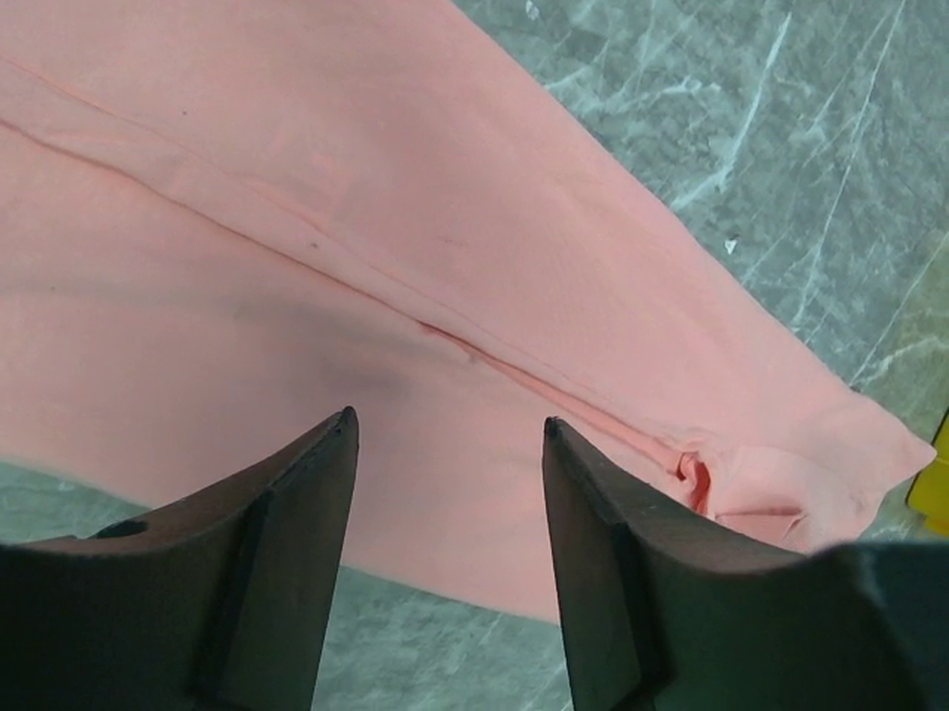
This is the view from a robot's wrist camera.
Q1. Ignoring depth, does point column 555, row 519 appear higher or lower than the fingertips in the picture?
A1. Lower.

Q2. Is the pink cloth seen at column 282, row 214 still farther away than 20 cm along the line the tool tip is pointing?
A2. No.

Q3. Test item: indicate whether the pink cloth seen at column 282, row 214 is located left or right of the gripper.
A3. Left.

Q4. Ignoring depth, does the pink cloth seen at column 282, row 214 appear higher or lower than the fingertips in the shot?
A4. Higher.

